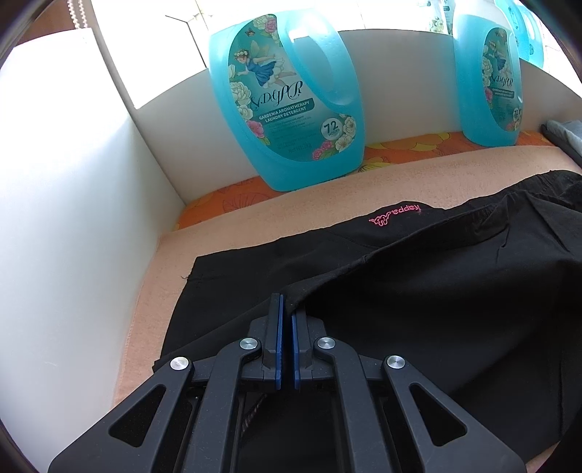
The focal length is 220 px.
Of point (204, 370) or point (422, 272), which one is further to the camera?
point (422, 272)

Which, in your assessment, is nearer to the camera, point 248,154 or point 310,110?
point 310,110

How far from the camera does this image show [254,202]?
0.280 meters

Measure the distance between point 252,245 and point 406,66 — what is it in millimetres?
333

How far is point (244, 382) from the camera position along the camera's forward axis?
0.064 m

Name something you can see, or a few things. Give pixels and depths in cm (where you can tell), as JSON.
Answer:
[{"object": "white side wall", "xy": [66, 237]}, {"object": "pink logo", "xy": [395, 215], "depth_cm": 15.5}, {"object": "black pants", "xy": [418, 291], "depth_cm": 11.8}]

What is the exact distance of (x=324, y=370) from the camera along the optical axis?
6.8 cm

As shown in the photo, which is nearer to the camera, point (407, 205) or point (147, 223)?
point (407, 205)

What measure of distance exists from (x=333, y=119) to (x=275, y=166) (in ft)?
0.270

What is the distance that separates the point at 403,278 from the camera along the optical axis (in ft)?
0.419

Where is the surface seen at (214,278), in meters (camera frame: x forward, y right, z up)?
(0.194, -0.067, -0.033)

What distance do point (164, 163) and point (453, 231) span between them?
0.379 metres

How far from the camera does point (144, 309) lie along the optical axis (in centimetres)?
20.0

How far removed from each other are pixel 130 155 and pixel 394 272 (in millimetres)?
342

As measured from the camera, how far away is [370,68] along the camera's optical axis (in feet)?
0.753

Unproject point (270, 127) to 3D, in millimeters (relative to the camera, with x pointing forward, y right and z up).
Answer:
(207, -18, 117)

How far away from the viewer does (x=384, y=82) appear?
0.241 m
